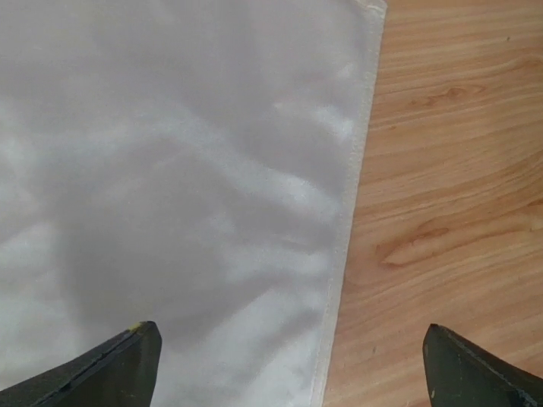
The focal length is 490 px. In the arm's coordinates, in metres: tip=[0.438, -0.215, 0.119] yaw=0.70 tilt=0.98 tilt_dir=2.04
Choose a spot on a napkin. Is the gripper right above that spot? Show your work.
Napkin: pixel (29, 169)
Where the gripper would land: (226, 326)
Error right in the picture ≈ -0.090 m
Error up in the picture ≈ 0.070 m
Picture right, in the arm's axes = (cos(yaw), sin(yaw)) = (cos(0.70), sin(0.70)) = (0.765, 0.644)
Picture up, in the arm's axes = (-sin(yaw), cos(yaw)) = (-0.644, 0.765)
Move = error right × picture right + error up × picture up = -0.090 × (0.765, 0.644) + 0.070 × (-0.644, 0.765) = (-0.114, -0.004) m
Goal = tip + move = (0.438, -0.215) + (-0.114, -0.004) = (0.324, -0.219) m
Length of the move = √((-0.114)² + (-0.004)²) = 0.114 m
Lined up (within 0.02 m)? 0.114 ≥ 0.02, so no
